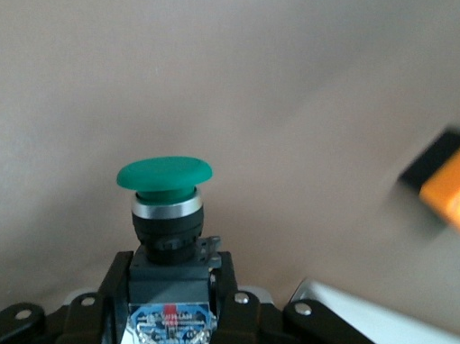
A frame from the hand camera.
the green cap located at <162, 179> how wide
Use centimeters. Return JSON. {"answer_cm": 4}
